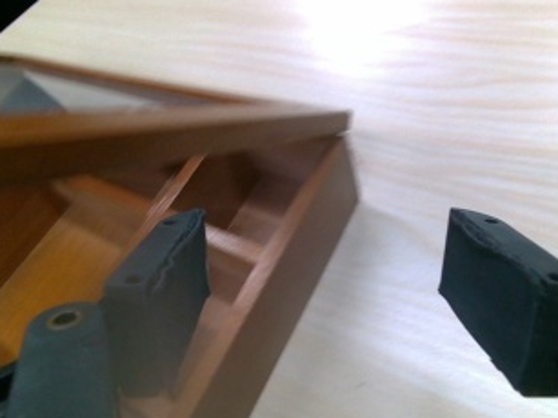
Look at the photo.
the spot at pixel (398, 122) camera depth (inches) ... 9
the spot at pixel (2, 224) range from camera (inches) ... 10
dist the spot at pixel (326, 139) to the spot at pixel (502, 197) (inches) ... 4
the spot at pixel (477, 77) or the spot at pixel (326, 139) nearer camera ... spot at pixel (326, 139)
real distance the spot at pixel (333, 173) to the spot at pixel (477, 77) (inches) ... 5
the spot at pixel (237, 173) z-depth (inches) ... 9
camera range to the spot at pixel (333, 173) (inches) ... 7
